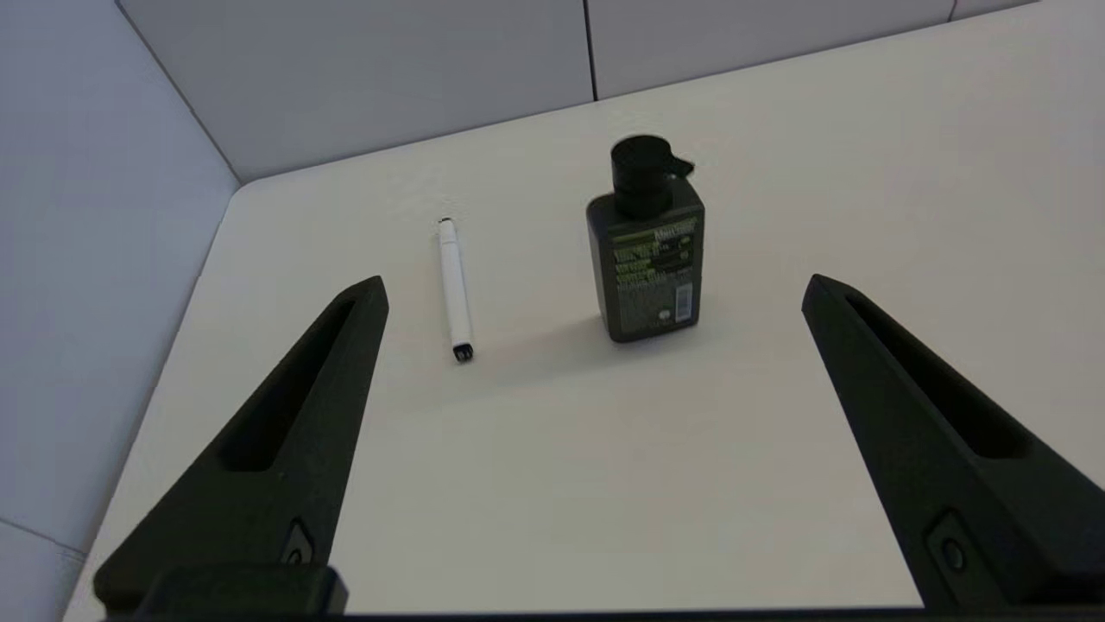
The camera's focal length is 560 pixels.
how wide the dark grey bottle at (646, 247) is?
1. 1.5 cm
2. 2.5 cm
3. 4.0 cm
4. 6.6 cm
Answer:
4.
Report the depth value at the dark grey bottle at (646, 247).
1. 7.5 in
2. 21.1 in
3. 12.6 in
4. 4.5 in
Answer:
3.
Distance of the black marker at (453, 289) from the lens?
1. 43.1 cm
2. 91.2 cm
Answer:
1.
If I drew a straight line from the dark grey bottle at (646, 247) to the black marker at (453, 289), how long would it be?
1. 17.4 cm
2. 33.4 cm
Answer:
1.
